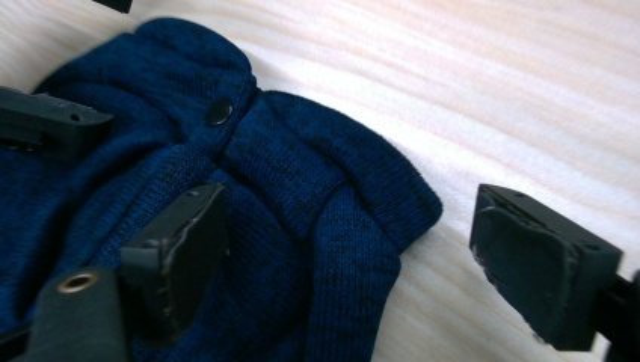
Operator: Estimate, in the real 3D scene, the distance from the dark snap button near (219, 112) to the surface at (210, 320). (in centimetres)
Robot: Around 6.8 cm
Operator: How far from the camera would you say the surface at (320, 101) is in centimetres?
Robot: Around 14.9 cm
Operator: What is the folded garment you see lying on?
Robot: A pale wood-grain surface
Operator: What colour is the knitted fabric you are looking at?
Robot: The knitted fabric is dark blue.
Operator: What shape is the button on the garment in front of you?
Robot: Round
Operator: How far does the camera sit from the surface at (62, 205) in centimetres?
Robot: Around 11.9 cm
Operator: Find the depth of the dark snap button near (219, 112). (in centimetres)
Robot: Around 11.5 cm
